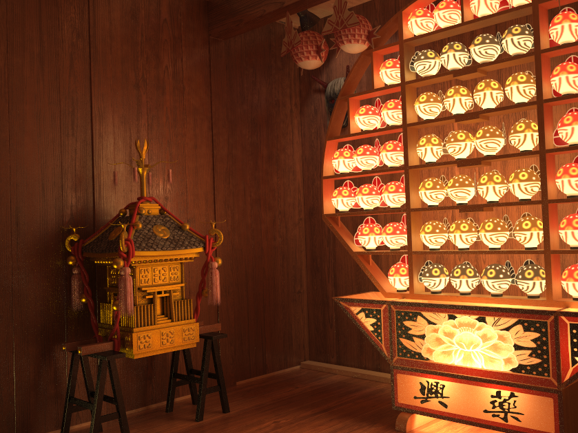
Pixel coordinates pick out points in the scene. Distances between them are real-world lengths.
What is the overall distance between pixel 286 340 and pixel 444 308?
1784mm

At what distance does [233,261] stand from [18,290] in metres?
1.35

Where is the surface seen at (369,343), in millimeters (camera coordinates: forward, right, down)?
(4108, 548, 865)

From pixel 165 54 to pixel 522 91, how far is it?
7.12 feet

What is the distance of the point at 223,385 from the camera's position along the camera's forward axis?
11.2ft

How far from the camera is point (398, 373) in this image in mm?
3012

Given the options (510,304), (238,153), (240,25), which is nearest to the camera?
(510,304)

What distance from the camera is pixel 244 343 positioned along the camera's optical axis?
4.11 metres

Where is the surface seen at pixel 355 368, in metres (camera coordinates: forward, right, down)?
(4.14, 0.45, 1.04)

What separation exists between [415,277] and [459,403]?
0.66 meters

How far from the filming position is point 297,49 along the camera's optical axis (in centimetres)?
328

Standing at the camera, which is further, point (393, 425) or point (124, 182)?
point (124, 182)

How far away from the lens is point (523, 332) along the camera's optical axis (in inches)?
99.6

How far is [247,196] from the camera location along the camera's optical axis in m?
4.18

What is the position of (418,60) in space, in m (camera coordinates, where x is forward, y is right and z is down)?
(3.05, 0.66, -0.79)

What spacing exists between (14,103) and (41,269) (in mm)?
848

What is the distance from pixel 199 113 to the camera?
3.94 meters

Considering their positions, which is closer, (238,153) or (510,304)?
(510,304)

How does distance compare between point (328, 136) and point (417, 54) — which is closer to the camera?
point (417, 54)

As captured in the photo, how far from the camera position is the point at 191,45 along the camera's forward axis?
154 inches

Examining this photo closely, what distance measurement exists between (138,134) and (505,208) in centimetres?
216

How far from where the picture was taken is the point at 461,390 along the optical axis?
2752 millimetres

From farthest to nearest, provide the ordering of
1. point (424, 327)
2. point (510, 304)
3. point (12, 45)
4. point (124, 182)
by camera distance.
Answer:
1. point (124, 182)
2. point (12, 45)
3. point (424, 327)
4. point (510, 304)
